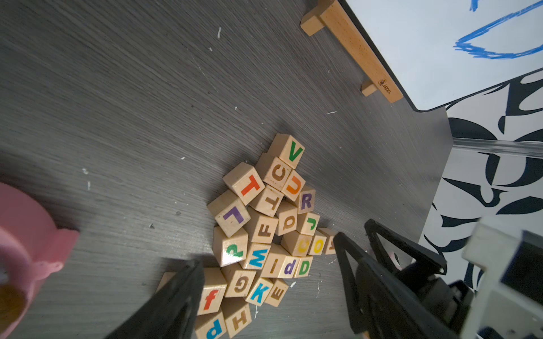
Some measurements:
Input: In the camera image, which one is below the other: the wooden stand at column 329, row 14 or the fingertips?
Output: the fingertips
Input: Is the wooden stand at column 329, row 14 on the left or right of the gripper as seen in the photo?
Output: right
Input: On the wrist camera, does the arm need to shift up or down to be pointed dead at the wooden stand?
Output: up
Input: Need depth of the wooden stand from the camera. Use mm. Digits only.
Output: 197
